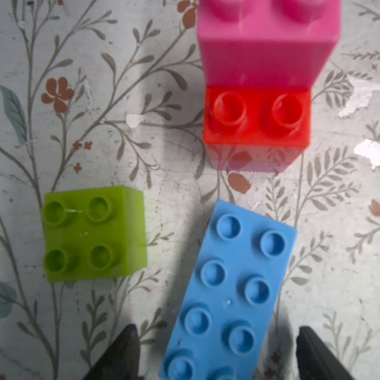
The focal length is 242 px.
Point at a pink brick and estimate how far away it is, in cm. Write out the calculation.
Location: (268, 41)
Opposite edges: (197, 37), (338, 37)
Apparent size = 338 - 197 = 141 px
True size ≈ 3.1 cm
Depth = focal length · true size / apparent size = 242 · 3.1 / 141 = 5.3 cm
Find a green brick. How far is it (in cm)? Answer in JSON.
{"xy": [93, 235], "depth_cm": 9.0}
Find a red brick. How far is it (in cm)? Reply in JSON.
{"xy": [256, 117], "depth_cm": 7.1}
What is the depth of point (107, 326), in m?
0.107
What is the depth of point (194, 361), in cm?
8.3
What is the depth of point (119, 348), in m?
0.078
